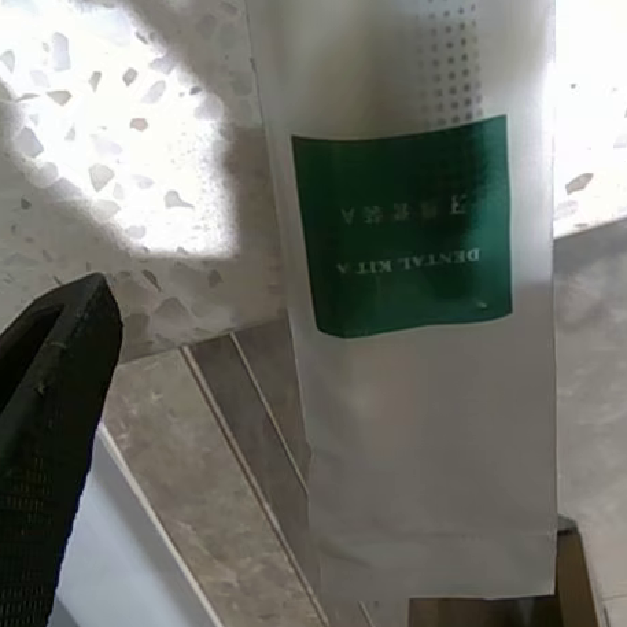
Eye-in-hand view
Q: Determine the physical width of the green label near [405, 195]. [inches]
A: 1.1
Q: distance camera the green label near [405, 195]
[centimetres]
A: 11.5
